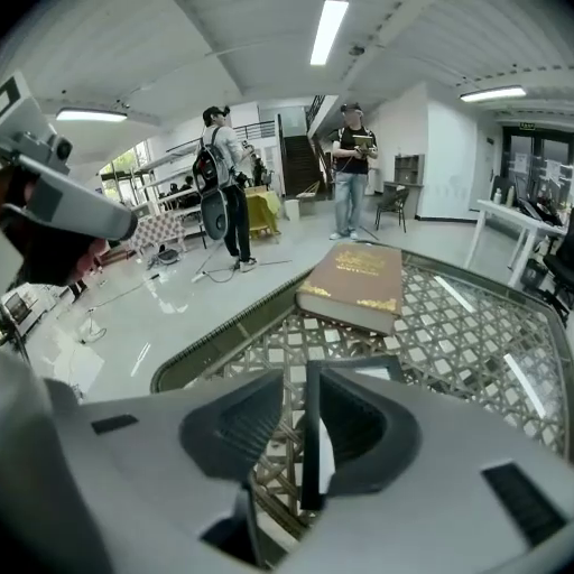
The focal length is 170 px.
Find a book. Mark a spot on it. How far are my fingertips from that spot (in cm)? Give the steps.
Where the fingertips would meet: at (287, 366), depth ≈ 10.7 cm
Book: at (354, 286), depth ≈ 25.1 cm
Forward = object depth − fingertip depth = 25.1 − 10.7 = 14.4 cm
Right of the fingertips ≈ 9.3 cm
Down from the fingertips ≈ -5.4 cm
Straight-line distance = √(forward² + right² + down²) = √(14.4² + 9.3² + (-5.4)²) = 18.0 cm
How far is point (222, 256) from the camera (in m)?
2.257
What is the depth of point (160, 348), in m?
1.038
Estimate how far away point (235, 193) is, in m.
1.377
